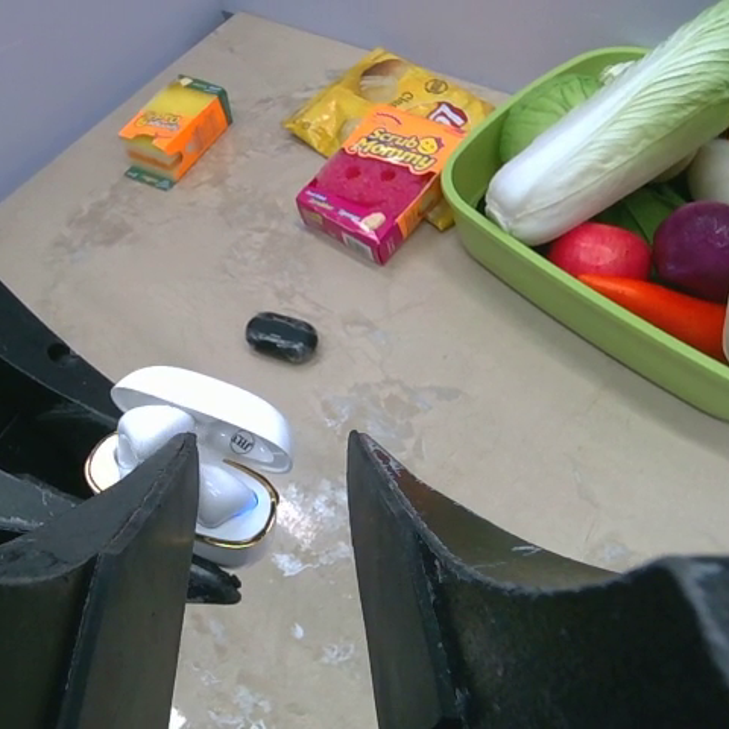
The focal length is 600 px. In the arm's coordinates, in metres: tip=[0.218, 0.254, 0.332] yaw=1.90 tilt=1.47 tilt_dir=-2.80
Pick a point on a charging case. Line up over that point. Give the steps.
Charging case: at (242, 433)
Going straight down, the gripper lands at: (272, 450)
Offset right in the picture ≈ -0.008 m
Offset up in the picture ≈ 0.005 m
Picture right, in the arm's axes = (cos(yaw), sin(yaw)) = (cos(1.90), sin(1.90)) = (-0.323, 0.946)
Picture up, in the arm's axes = (-sin(yaw), cos(yaw)) = (-0.946, -0.323)
Move = offset right × picture right + offset up × picture up = -0.008 × (-0.323, 0.946) + 0.005 × (-0.946, -0.323) = (-0.002, -0.009) m
Goal = tip + move = (0.218, 0.254) + (-0.002, -0.009) = (0.216, 0.245) m
Distance to move = √((-0.002)² + (-0.009)²) = 0.009 m
Lined up before moving (within 0.02 m)? 0.009 < 0.02, so yes
